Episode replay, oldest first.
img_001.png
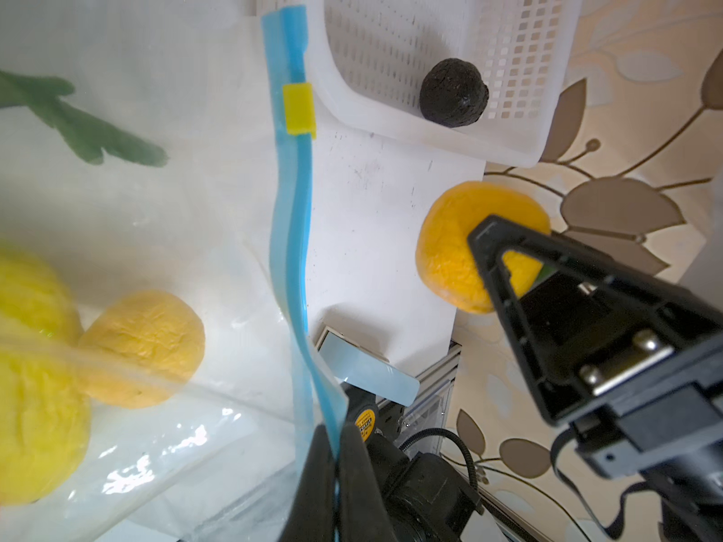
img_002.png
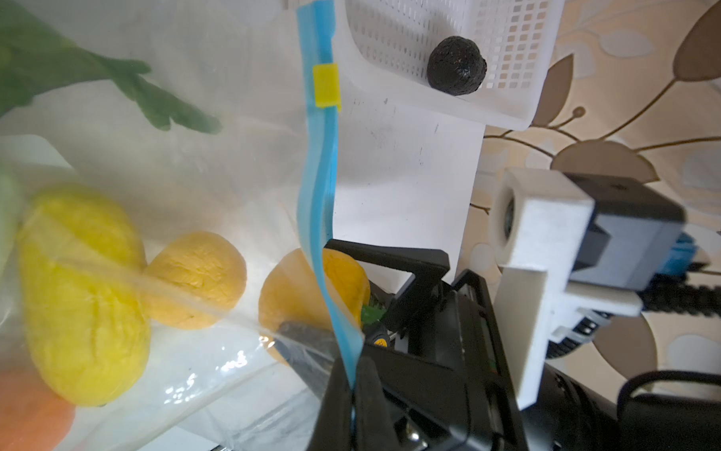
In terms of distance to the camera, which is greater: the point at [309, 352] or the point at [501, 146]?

point at [501, 146]

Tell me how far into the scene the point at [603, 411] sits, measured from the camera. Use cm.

14

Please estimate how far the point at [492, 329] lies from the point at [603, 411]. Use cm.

7

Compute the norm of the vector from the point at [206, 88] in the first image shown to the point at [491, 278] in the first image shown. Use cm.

19

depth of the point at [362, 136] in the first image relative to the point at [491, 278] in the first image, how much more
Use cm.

16

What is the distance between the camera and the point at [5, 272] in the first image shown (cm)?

12

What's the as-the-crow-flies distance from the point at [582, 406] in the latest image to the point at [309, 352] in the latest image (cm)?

14

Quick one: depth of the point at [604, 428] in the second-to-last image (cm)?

13

